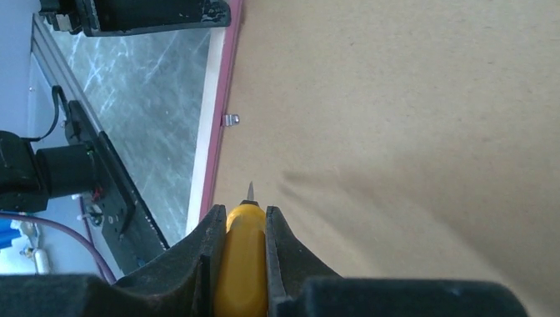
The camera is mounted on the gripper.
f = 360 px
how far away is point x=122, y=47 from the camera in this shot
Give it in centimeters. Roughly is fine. Approximately 38 centimeters.
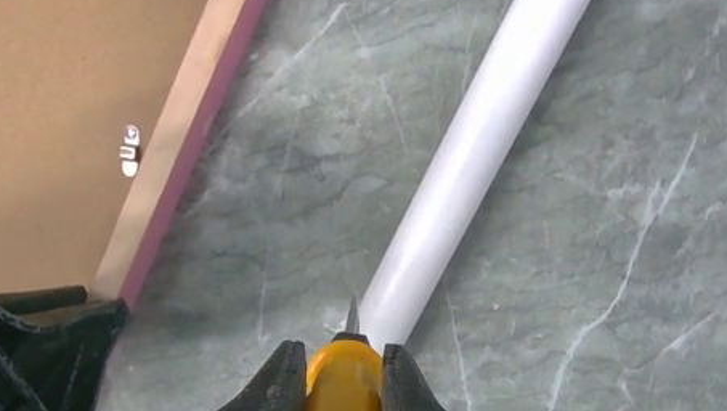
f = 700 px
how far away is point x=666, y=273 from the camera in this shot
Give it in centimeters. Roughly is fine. Approximately 28 centimeters.
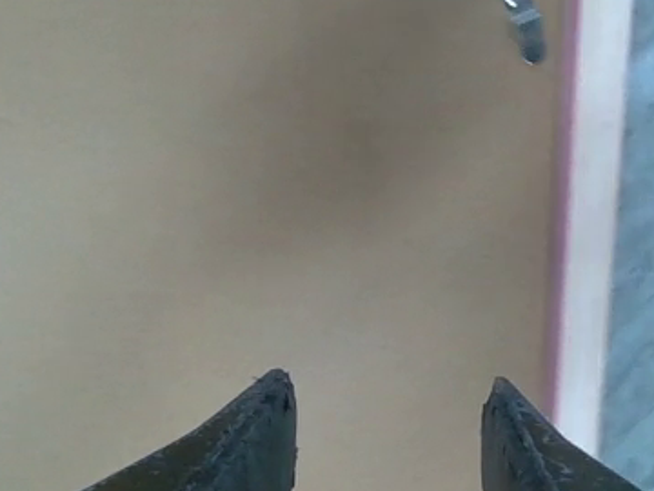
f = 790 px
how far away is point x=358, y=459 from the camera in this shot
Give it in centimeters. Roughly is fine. Approximately 25 centimeters.
